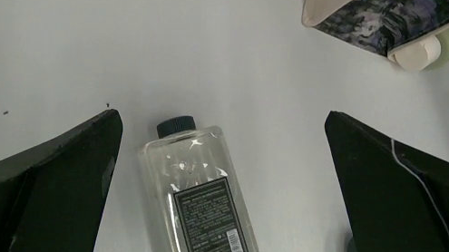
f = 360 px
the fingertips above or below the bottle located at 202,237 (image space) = above
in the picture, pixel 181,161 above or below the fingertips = below
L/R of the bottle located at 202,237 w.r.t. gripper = left
